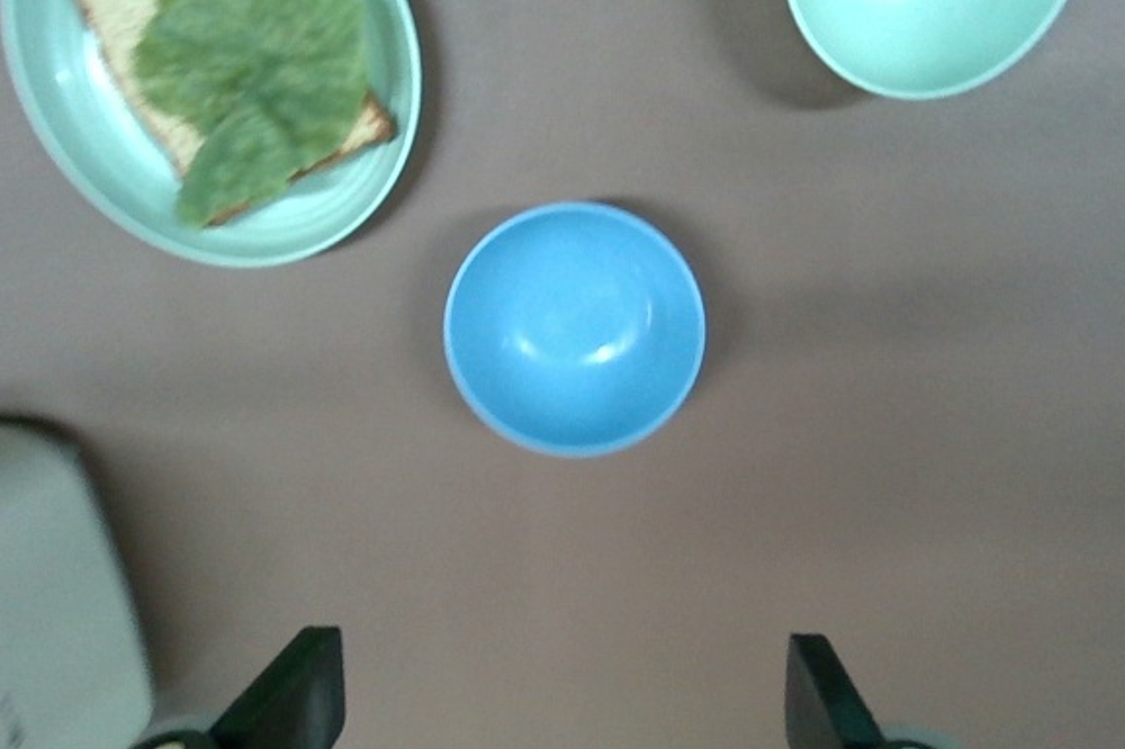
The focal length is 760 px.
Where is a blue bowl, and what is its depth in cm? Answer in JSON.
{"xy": [573, 327], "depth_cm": 43.5}
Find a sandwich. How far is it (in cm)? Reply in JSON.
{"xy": [254, 61], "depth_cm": 36.4}
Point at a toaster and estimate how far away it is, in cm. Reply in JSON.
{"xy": [53, 596], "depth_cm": 42.5}
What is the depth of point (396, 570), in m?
0.503
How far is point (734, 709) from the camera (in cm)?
54.8
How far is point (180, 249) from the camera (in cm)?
40.2
